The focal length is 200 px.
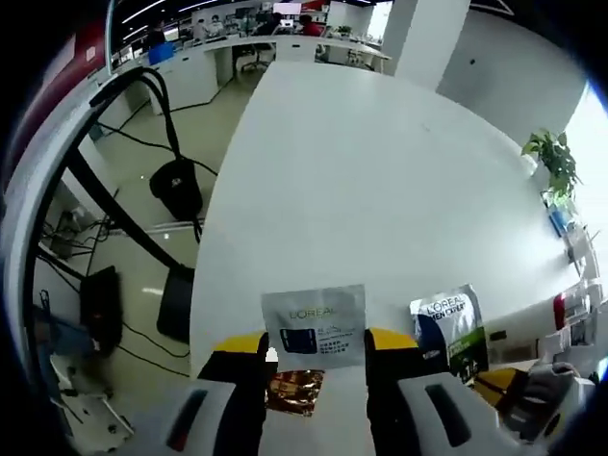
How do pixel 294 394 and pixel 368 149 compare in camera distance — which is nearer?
pixel 294 394

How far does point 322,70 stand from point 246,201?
67.4 centimetres

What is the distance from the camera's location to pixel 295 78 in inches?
20.08

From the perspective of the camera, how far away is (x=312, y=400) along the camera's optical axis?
0.132 meters

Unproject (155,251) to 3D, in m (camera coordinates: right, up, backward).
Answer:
(-0.411, -0.058, -0.449)

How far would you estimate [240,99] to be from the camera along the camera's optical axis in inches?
77.01

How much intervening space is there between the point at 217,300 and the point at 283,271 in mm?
72

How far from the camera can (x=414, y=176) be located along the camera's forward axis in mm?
293

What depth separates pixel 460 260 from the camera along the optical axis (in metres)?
0.217

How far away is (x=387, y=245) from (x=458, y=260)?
0.382ft

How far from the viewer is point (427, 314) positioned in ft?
0.578

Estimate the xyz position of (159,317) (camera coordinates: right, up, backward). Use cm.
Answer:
(-70.4, -41.6, -72.2)

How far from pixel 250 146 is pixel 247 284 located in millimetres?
216

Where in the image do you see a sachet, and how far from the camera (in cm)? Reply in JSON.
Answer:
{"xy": [314, 323], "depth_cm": 10.8}

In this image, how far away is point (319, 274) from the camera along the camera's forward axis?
0.198m

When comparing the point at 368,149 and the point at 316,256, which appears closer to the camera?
the point at 316,256

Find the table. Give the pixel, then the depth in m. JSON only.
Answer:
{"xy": [380, 190], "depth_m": 0.266}

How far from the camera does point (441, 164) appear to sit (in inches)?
12.89

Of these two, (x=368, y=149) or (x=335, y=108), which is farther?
(x=335, y=108)
